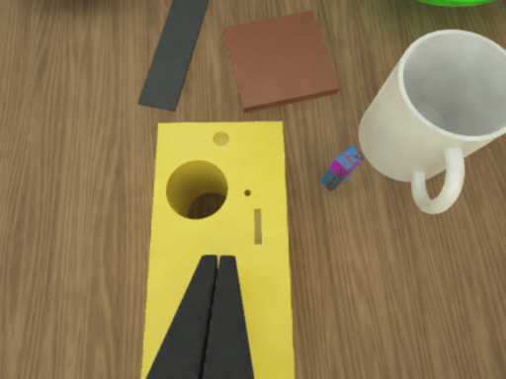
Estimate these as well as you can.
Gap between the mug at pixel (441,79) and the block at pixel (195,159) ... 7.6 cm
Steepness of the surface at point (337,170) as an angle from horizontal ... 90°
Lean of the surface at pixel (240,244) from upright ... 90°
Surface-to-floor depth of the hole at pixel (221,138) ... 0.4 cm
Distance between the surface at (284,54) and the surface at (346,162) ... 13.4 cm
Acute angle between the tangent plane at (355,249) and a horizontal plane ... 0°
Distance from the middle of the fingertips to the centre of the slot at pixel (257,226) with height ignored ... 3.0 cm
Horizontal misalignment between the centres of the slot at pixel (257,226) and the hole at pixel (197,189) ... 4.3 cm
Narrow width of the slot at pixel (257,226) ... 0.4 cm
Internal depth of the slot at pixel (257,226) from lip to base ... 0.5 cm
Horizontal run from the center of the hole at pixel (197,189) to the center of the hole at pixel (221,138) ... 3.6 cm
